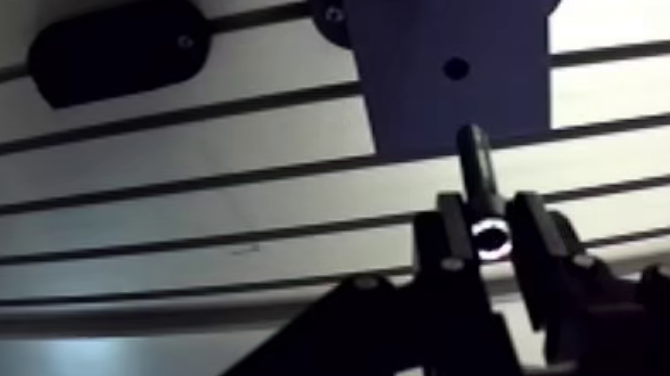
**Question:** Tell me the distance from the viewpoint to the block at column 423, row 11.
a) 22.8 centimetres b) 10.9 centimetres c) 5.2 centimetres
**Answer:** a) 22.8 centimetres

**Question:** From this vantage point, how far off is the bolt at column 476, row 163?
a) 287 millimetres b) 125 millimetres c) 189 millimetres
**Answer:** c) 189 millimetres

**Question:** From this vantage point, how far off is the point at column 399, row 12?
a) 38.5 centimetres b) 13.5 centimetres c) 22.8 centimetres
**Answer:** c) 22.8 centimetres

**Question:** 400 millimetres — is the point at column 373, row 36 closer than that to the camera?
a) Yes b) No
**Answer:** a) Yes

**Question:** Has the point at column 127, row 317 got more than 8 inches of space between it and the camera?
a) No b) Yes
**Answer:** b) Yes

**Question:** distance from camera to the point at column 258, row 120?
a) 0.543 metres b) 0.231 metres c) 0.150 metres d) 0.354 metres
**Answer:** d) 0.354 metres

